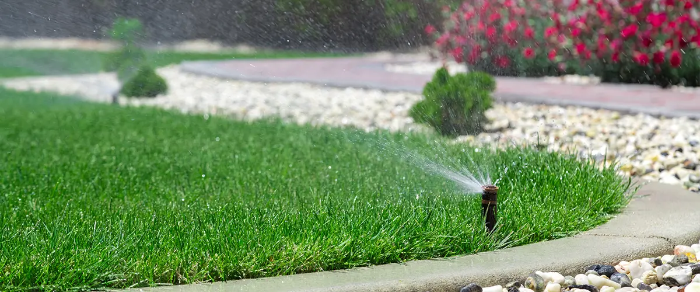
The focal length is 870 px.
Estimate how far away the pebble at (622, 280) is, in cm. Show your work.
Edges: (612, 273), (631, 285)
Real span ≈ 7.2 cm
Span in pixels = √((631 - 612)² + (285 - 273)²) = 22 px
Depth = focal length × real span / span in pixels = 870 × 7.2 / 22 = 284.7 cm
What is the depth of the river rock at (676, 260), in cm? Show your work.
Edges: (666, 263), (688, 259)
Real span ≈ 7.6 cm
Span in pixels = √((688 - 666)² + (263 - 259)²) = 22 px
Depth = focal length × real span / span in pixels = 870 × 7.6 / 22 = 300.5 cm
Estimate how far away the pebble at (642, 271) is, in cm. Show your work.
Edges: (628, 268), (653, 268)
Real span ≈ 8.4 cm
Span in pixels = 653 - 628 = 25 px
Depth = focal length × real span / span in pixels = 870 × 8.4 / 25 = 292.3 cm
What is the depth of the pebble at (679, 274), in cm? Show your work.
Edges: (662, 279), (693, 274)
Real span ≈ 10.2 cm
Span in pixels = √((693 - 662)² + (279 - 274)²) = 31 px
Depth = focal length × real span / span in pixels = 870 × 10.2 / 31 = 286.3 cm
